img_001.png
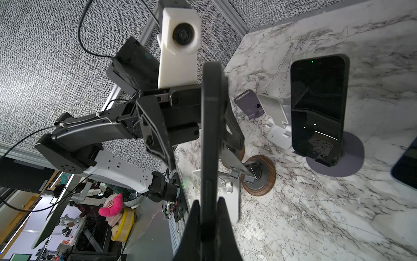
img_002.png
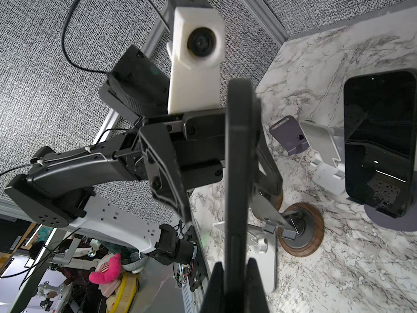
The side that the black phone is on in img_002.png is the right.
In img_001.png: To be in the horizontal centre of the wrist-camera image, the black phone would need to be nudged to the left.
